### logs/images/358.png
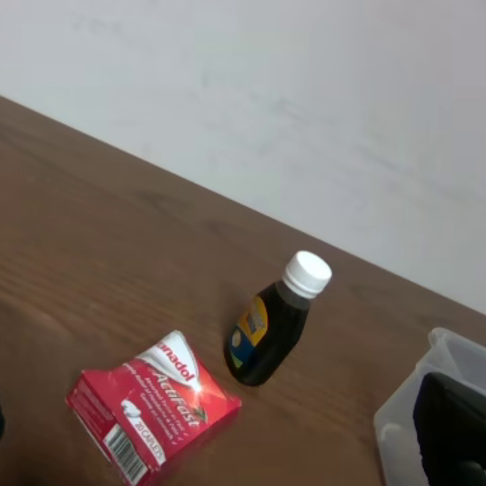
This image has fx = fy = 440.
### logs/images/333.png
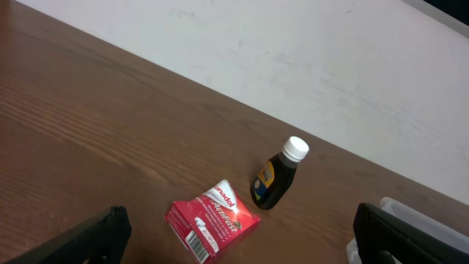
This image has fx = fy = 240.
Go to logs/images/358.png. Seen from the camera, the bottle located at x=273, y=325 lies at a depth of 32.0 cm.
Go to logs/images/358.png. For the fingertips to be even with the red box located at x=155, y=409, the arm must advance 11.3 cm.
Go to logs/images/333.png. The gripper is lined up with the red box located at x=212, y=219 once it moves 2.5 cm to the left and 12.3 cm down.
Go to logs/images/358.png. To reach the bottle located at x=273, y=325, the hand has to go right.
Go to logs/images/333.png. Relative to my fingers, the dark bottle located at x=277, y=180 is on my right.
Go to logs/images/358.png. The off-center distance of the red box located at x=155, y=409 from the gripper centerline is 2.4 cm to the left.
